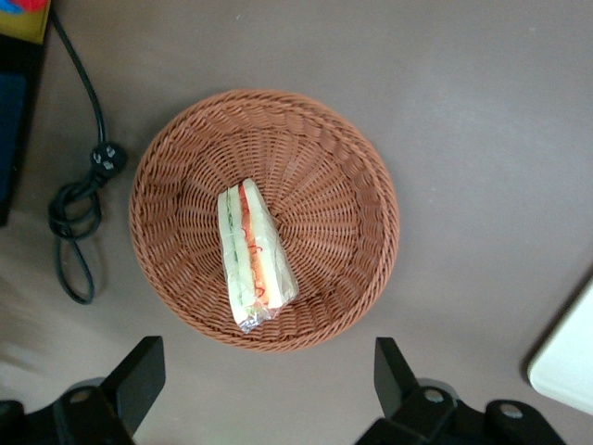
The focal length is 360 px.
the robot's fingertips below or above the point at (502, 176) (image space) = below
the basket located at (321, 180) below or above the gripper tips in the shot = above
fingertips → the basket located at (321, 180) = 26.4cm
